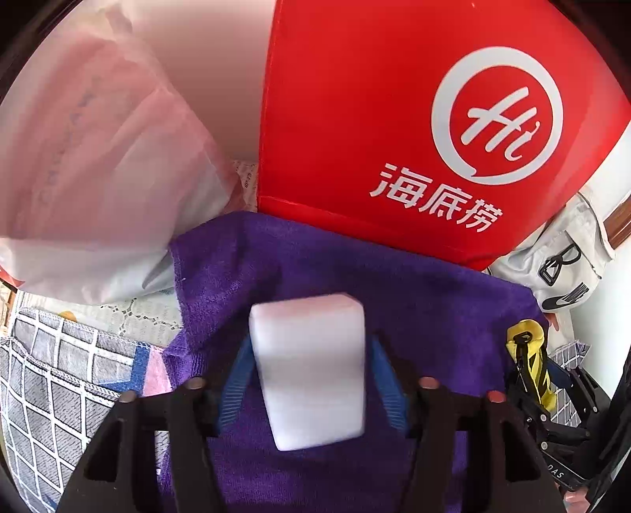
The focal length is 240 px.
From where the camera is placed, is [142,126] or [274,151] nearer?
[142,126]

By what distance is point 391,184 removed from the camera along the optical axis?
12.5 centimetres

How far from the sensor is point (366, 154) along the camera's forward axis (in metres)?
0.109

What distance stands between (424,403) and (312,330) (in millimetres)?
54

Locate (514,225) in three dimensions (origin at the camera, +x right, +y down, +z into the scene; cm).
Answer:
(15.5, -3.7, 13.5)

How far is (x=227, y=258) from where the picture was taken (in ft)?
0.447

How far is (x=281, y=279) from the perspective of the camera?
6.47 inches

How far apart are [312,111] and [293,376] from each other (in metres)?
0.119

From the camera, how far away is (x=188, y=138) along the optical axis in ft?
0.326

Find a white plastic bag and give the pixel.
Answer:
(86, 158)

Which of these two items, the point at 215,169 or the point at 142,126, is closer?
the point at 142,126

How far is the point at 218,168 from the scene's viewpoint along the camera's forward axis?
134 mm

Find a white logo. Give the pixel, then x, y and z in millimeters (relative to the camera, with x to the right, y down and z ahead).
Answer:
[443, 113], at (59, -72, 79)

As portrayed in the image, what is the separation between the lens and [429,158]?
0.103 meters

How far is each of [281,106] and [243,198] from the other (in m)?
0.091

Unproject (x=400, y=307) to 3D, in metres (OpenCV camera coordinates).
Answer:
(0.072, 0.027, 0.186)

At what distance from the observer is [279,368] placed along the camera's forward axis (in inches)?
3.91

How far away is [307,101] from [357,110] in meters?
0.022

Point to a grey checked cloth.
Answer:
[51,386]

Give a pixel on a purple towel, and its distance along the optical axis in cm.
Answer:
[355,276], 17.5 cm

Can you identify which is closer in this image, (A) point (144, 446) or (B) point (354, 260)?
(A) point (144, 446)

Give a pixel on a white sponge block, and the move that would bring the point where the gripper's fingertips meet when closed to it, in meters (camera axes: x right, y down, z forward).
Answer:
(311,371), offset (0.000, 0.008, -0.029)
